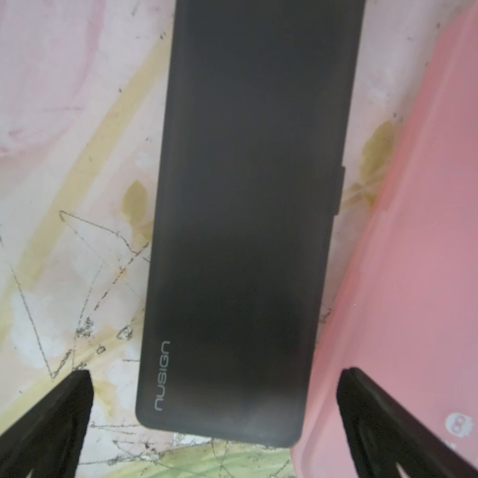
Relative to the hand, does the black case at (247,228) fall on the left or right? Right.
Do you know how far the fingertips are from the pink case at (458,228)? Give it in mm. 110 millimetres.
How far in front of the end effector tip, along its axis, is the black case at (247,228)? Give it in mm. 28 millimetres.
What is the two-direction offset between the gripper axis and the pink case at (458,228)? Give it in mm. Right: 97 millimetres, up: 41 millimetres.
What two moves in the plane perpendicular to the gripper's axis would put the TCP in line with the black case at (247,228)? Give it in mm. Right: 12 millimetres, up: 44 millimetres.
